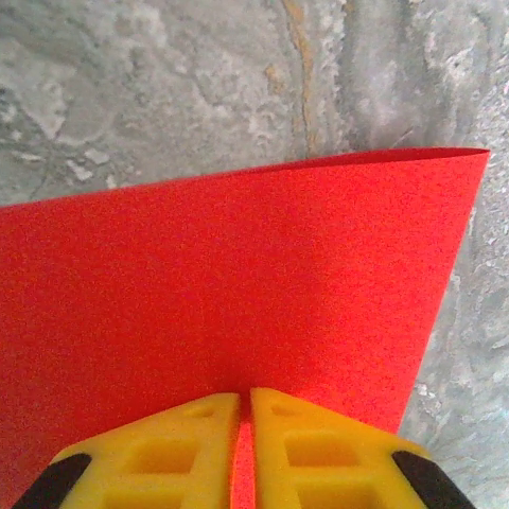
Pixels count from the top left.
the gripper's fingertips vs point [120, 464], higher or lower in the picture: higher
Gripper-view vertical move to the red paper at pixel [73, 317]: up
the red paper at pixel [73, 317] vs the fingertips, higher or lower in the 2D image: higher
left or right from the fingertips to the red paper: left
